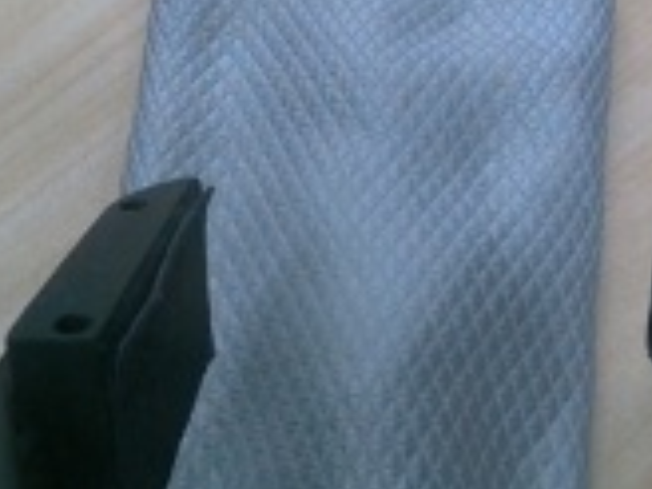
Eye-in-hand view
the grey cloth seen at 403,69 distance from lens:
0.138m
distance from camera to the spot at 483,236:
0.130m
the spot at 542,145 to the spot at 188,292 depth separation:
0.049m
farthest of the spot at 5,228 and the spot at 133,200:
The spot at 5,228
Euclidean the grey cloth seen at 403,69–the spot at 133,200:
0.061m
the spot at 502,363 camera depth:
0.124m
